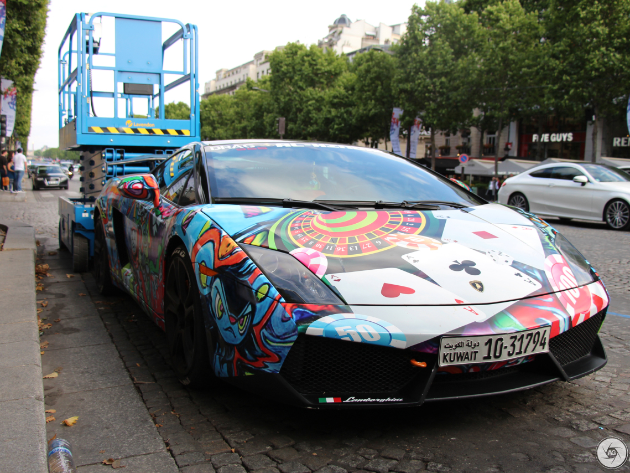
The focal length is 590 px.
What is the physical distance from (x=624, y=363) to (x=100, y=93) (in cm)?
721

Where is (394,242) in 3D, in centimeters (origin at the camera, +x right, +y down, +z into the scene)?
(35, 3, 261)

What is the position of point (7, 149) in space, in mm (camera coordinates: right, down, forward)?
(-18521, -5215, 35682)

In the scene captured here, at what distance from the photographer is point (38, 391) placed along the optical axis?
2563 millimetres

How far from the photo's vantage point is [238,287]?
7.78 feet

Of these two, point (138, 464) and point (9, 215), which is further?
point (9, 215)

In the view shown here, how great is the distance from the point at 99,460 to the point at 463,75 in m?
35.4

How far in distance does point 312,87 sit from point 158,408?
51.7 meters

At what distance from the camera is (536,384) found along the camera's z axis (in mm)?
2323

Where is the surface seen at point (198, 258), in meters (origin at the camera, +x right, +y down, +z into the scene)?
(-0.53, 0.10, 2.68)

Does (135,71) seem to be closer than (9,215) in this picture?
Yes

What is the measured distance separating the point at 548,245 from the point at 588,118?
39.2m

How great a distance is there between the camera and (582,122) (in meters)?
39.8

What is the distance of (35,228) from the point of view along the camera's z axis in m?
11.1

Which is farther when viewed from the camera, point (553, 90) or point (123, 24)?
point (553, 90)

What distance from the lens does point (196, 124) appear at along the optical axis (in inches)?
327

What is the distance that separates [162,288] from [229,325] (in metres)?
0.99

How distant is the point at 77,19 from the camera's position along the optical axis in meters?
7.85

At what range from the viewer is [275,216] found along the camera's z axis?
2.78 m

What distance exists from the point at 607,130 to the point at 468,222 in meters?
39.5

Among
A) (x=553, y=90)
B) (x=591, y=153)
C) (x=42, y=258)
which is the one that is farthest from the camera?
(x=591, y=153)

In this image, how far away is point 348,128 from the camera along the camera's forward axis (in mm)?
45373

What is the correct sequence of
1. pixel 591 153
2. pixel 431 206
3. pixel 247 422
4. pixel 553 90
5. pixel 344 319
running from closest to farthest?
pixel 344 319 → pixel 247 422 → pixel 431 206 → pixel 553 90 → pixel 591 153
